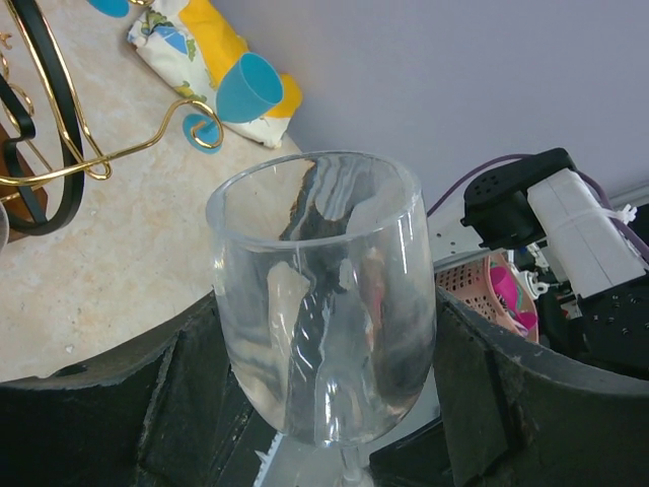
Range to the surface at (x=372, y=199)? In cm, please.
14.0 centimetres
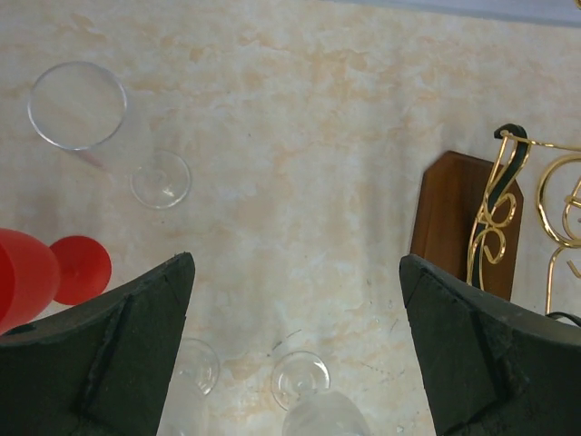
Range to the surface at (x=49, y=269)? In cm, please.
27.1 centimetres
